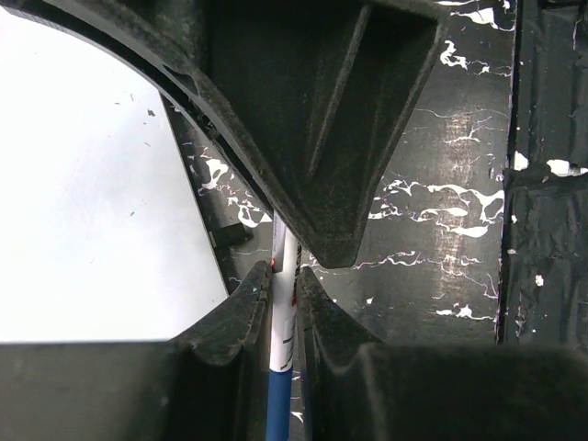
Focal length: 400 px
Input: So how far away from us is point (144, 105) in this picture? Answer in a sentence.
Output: The distance between the lens and point (144, 105) is 32.2 cm.
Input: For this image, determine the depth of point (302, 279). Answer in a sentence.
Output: Point (302, 279) sits 12.0 cm from the camera.
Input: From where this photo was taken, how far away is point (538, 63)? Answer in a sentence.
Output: The camera sees point (538, 63) at a depth of 31.8 cm.
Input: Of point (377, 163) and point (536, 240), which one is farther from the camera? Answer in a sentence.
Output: Given point (536, 240) and point (377, 163), the farther one from the lens is point (536, 240).
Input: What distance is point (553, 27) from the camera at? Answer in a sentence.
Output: The picture puts point (553, 27) at a depth of 31.9 cm.
